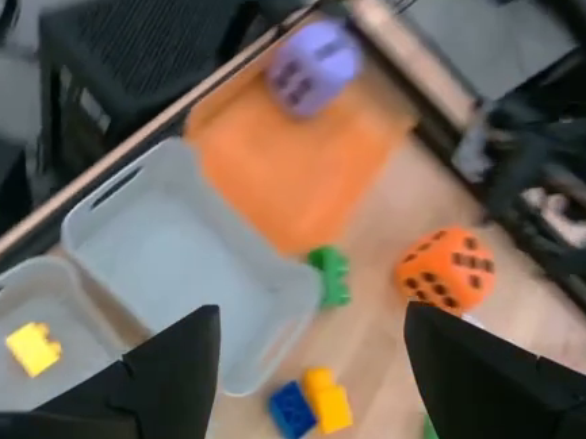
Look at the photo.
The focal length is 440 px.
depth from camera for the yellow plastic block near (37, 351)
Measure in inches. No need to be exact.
Approx. 12 inches.
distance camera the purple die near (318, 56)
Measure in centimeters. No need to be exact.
Approx. 49 centimeters.
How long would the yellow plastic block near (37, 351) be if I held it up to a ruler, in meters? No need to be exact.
Approx. 0.03 meters.
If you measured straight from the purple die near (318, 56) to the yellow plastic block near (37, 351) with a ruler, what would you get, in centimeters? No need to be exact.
Approx. 40 centimeters.
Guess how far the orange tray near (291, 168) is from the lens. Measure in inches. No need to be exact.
Approx. 21 inches.
